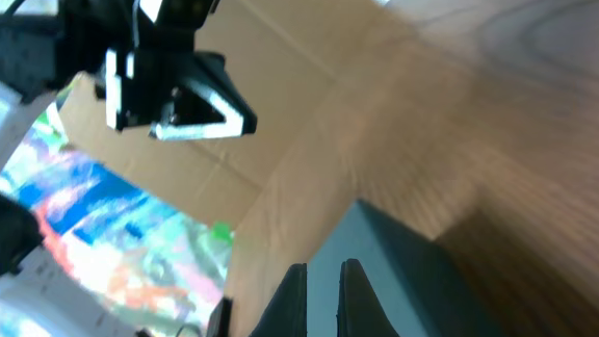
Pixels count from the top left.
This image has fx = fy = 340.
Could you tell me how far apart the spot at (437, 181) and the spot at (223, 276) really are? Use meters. 0.941 m
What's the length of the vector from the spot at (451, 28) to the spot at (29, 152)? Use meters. 1.107 m
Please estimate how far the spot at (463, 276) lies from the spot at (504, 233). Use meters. 0.043 m
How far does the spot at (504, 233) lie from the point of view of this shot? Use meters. 0.234 m
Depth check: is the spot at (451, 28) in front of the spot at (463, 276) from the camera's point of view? No
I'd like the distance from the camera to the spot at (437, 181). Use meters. 0.328 m
